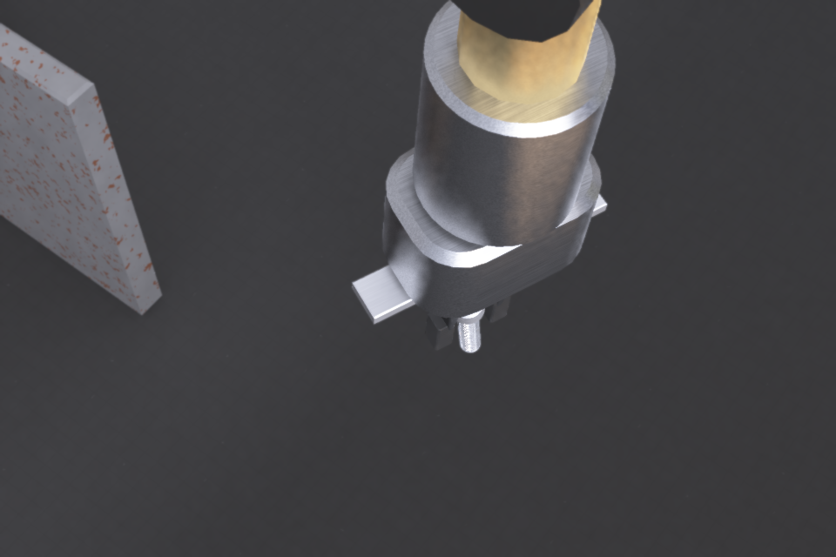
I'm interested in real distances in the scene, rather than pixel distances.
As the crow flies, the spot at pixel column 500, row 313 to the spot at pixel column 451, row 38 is 205 millimeters.
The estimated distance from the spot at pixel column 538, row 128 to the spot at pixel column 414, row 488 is 1156 millimeters.
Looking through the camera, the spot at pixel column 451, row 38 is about 447 millimeters away.
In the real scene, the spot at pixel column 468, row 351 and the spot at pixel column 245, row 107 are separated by 1245 millimeters, point to point.
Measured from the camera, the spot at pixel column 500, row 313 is 629 millimeters away.
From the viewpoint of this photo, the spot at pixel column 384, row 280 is 553 millimeters away.
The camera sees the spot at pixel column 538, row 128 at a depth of 435 millimeters.
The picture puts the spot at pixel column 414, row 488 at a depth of 1557 millimeters.
